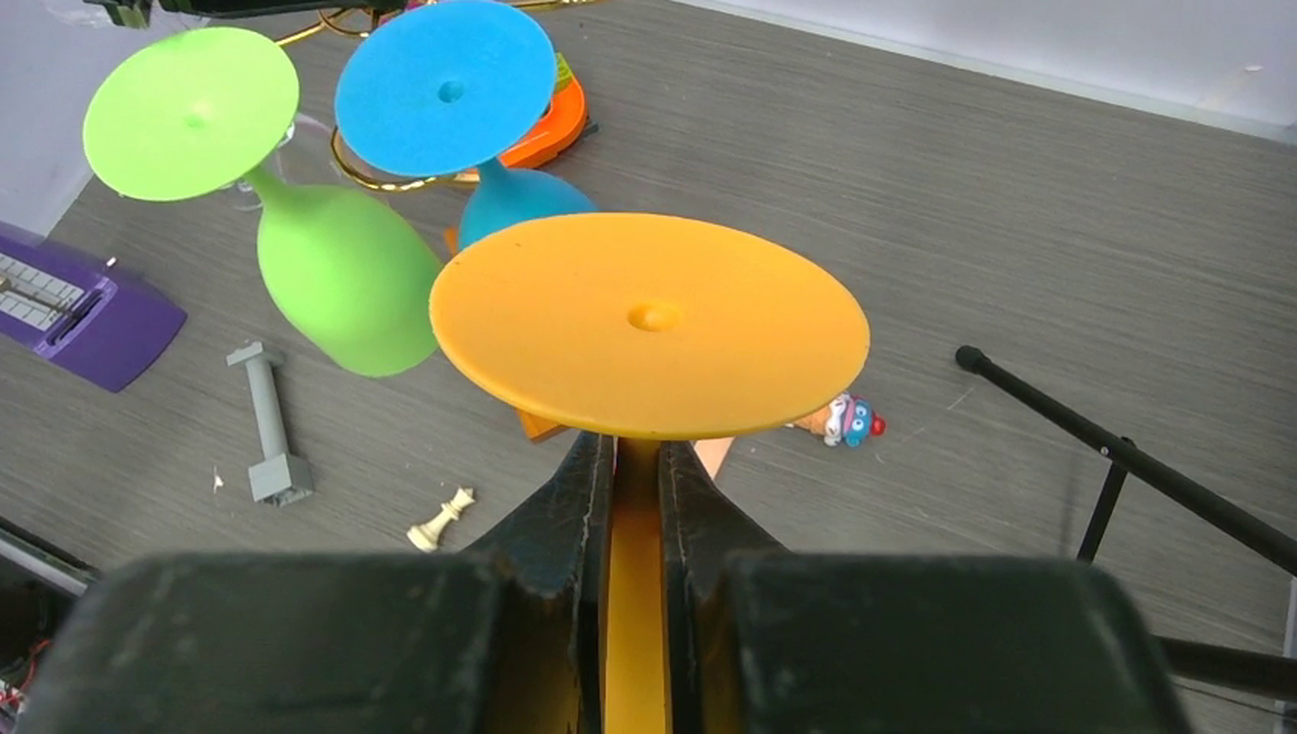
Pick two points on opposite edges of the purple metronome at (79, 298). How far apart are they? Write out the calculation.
Real size ~ 9.3 cm
Edge pixels: (49, 361), (98, 259)
Size in the image = sqrt((98 - 49)**2 + (361 - 259)**2) = 113 px
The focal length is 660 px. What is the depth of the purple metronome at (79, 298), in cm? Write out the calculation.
Distance from the camera = focal length * real size / size in the image = 660 * 9.3 / 113 = 54.3 cm
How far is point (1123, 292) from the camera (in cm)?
52.9
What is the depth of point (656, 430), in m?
0.091
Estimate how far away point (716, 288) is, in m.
0.125
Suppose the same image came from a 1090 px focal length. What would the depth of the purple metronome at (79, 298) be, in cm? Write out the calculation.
Distance from the camera = focal length * real size / size in the image = 1090 * 9.3 / 113 = 89.7 cm
